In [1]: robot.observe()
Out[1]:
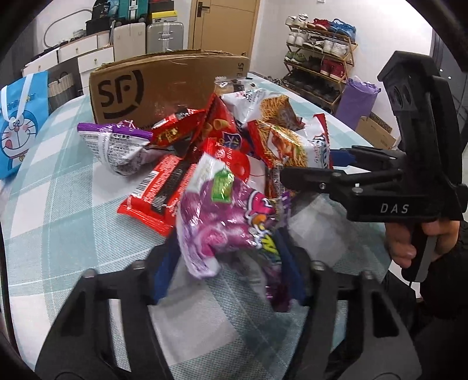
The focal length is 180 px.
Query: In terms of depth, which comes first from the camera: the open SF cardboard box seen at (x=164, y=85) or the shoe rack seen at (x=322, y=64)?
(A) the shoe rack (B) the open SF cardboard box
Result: (B) the open SF cardboard box
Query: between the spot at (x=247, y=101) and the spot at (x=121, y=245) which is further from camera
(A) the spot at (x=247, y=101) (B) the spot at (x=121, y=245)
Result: (A) the spot at (x=247, y=101)
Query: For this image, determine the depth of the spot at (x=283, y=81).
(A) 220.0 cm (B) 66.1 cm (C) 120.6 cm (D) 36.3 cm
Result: (A) 220.0 cm
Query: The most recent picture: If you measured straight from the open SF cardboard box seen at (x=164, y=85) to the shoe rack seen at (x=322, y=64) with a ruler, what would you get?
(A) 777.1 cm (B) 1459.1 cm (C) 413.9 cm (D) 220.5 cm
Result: (D) 220.5 cm
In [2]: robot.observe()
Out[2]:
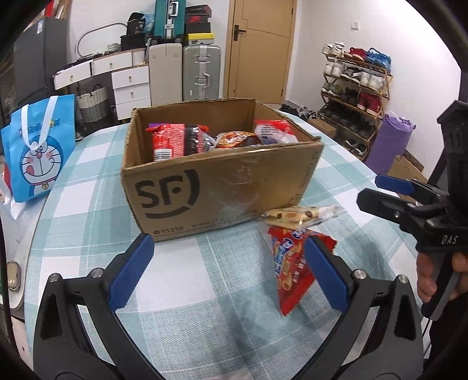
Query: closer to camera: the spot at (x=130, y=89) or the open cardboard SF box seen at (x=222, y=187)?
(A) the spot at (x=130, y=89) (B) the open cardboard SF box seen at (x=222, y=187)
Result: (B) the open cardboard SF box seen at (x=222, y=187)
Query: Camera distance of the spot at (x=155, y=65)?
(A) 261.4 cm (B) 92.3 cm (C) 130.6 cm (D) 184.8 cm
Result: (D) 184.8 cm
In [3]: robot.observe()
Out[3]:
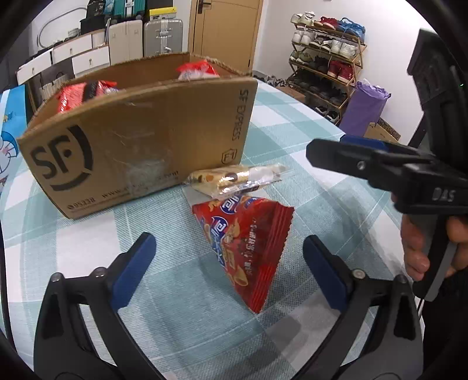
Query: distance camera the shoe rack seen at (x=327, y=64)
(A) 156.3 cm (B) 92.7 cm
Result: (A) 156.3 cm
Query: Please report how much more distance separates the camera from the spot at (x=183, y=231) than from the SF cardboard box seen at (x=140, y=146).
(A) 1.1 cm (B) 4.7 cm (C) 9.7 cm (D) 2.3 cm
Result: (B) 4.7 cm
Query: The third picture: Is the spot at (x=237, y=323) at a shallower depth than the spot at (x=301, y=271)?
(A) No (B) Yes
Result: (B) Yes
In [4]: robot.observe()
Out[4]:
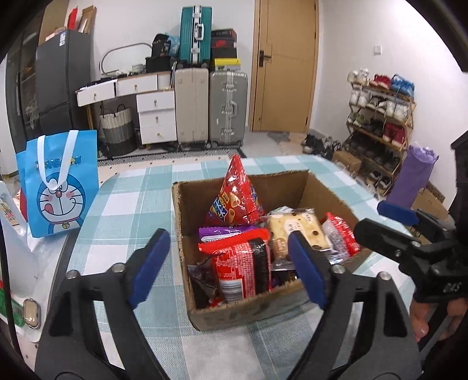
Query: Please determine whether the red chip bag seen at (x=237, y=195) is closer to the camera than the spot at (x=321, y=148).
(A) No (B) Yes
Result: (B) Yes
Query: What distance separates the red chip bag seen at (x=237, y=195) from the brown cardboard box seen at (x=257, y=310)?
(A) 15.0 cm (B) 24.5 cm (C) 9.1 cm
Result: (A) 15.0 cm
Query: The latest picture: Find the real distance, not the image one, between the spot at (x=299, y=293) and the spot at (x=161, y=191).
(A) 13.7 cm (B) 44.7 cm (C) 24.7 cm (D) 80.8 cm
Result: (B) 44.7 cm
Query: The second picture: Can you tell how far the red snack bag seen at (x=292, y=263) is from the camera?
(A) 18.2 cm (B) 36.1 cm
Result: (A) 18.2 cm
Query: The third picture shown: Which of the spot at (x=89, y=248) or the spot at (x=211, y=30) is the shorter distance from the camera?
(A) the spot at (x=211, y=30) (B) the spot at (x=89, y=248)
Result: (B) the spot at (x=89, y=248)
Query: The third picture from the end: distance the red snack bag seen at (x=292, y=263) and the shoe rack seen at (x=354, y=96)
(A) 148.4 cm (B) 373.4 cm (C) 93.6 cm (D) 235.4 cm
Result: (D) 235.4 cm
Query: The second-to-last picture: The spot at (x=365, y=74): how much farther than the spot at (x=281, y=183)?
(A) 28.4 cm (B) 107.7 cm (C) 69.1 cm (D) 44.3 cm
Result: (B) 107.7 cm
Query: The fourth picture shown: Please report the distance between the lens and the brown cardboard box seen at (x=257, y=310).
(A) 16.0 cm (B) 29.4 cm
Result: (A) 16.0 cm
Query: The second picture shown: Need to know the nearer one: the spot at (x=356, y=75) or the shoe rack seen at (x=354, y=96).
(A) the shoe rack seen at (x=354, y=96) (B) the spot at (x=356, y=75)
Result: (B) the spot at (x=356, y=75)
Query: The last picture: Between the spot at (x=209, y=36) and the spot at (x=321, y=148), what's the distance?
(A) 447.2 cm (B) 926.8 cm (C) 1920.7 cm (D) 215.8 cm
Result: (D) 215.8 cm
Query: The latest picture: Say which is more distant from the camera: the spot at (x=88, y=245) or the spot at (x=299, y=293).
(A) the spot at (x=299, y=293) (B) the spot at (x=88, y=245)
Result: (B) the spot at (x=88, y=245)
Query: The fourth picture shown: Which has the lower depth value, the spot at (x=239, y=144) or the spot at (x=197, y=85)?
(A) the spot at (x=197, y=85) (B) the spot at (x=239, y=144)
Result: (A) the spot at (x=197, y=85)
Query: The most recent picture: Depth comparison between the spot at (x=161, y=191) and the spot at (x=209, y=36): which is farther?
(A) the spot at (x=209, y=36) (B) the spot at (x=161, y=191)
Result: (A) the spot at (x=209, y=36)
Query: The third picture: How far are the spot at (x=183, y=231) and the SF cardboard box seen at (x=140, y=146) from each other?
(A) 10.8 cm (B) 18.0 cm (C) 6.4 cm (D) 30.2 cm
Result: (A) 10.8 cm
